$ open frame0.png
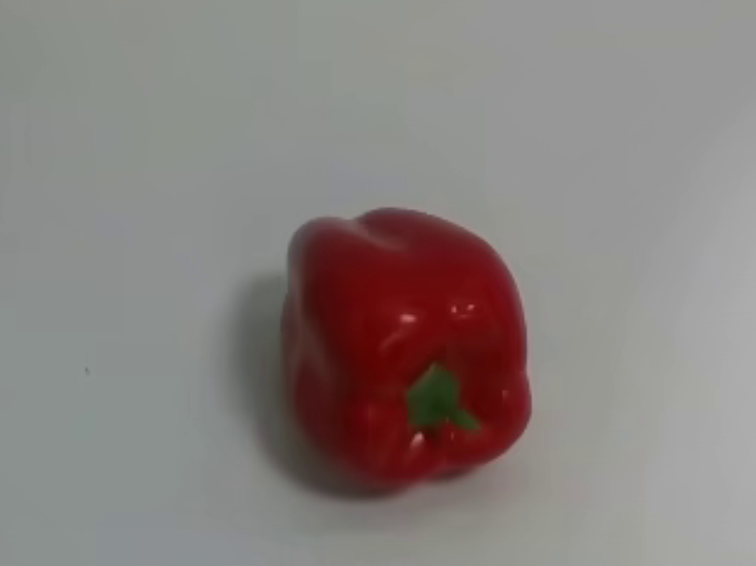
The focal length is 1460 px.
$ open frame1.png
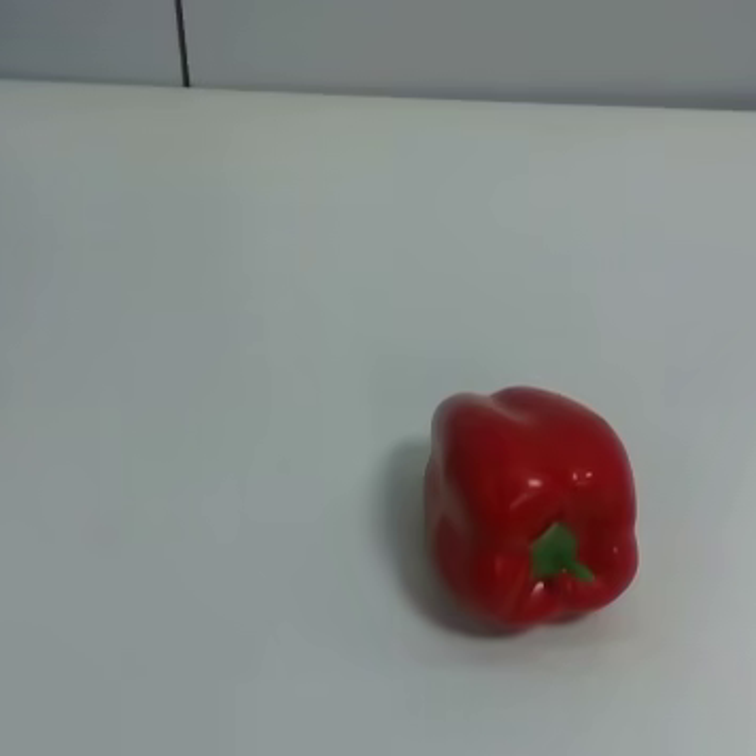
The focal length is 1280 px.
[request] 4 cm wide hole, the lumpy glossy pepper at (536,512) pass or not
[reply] No
